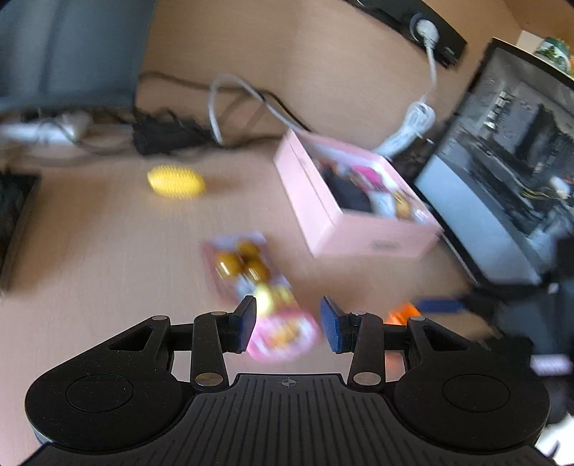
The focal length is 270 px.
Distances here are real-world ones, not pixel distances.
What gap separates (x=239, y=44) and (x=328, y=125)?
22.3 centimetres

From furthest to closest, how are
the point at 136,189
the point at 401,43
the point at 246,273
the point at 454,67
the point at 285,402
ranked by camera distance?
the point at 454,67, the point at 401,43, the point at 136,189, the point at 246,273, the point at 285,402

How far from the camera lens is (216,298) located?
0.227 meters

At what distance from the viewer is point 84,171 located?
0.263m

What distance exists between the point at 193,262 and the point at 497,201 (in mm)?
599

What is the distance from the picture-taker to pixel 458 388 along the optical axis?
51mm

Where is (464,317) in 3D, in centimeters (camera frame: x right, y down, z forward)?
(27.1, 12.3, 33.3)

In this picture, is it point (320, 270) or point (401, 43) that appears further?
point (401, 43)

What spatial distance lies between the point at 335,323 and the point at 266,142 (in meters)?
0.427

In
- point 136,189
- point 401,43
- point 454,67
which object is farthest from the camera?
point 454,67

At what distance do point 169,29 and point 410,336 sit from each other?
1.447 ft

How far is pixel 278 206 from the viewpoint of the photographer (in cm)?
35.1

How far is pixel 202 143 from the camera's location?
14.67 inches

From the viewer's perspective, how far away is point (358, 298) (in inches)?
11.35

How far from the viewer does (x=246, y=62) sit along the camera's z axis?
1.153 ft

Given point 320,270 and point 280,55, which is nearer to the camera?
point 320,270

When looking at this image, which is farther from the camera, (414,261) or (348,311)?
(414,261)

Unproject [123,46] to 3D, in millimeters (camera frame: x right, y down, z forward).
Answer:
(-166, -194, 184)

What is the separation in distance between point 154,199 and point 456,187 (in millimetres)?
492

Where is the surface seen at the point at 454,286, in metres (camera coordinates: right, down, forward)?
(0.277, 0.083, 0.378)

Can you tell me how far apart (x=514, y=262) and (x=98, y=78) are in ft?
2.003

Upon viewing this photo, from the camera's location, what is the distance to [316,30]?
0.330 metres

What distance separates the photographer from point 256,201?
0.342 meters
